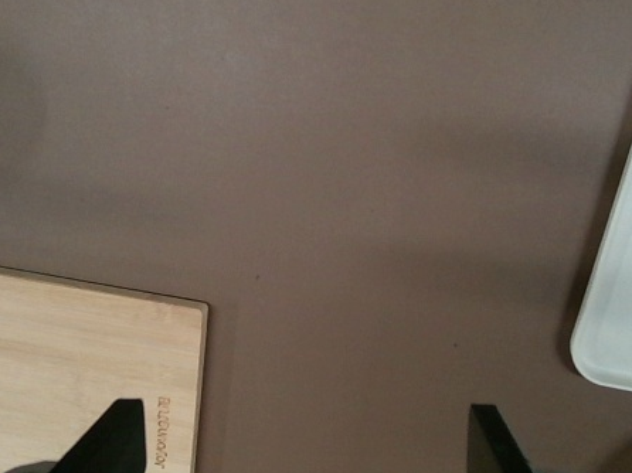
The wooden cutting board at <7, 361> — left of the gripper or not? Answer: Yep.
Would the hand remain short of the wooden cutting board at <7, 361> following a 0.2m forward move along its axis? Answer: Yep.
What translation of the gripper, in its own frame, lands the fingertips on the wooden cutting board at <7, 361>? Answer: Left 0.270m, down 0.076m and forward 0.286m.
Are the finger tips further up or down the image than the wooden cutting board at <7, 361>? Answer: Down.
